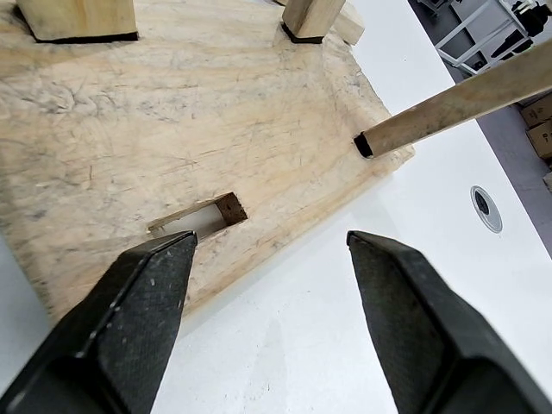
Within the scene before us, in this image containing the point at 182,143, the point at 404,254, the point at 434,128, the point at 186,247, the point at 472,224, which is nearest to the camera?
the point at 404,254

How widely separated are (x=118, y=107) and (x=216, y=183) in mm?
54

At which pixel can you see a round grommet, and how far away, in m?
(485, 208), 0.295 m

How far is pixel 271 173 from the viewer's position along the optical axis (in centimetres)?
14.6

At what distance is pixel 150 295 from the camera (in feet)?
0.22

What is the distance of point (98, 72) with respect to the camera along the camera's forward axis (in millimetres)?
119

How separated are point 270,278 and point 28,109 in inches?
4.89

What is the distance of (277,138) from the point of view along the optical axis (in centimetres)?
15.7

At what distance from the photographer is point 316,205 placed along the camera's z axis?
6.13 inches

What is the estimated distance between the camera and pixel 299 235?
0.14 metres

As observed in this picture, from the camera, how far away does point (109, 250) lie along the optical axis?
0.10m

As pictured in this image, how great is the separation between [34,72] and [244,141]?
9.2 cm

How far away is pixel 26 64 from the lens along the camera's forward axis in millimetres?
105

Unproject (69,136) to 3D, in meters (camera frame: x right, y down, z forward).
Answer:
(-0.081, -0.035, 0.105)

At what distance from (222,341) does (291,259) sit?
5.3 centimetres

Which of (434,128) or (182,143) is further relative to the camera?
(434,128)

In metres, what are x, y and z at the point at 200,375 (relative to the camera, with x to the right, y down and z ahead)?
(-0.031, 0.065, 0.112)

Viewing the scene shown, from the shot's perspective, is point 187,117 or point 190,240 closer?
point 190,240
